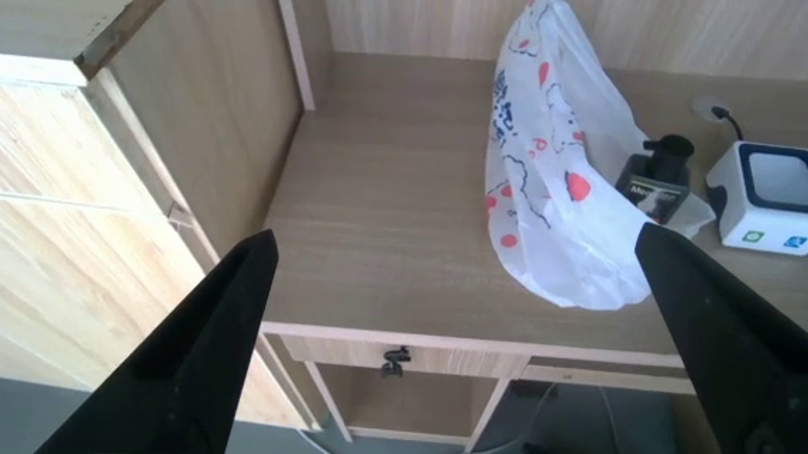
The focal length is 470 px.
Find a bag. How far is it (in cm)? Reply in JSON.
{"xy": [563, 220], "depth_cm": 42.9}
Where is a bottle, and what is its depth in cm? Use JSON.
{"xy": [655, 181], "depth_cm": 43.1}
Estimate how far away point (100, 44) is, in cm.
28.5
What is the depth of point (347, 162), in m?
0.565
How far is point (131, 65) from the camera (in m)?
0.311
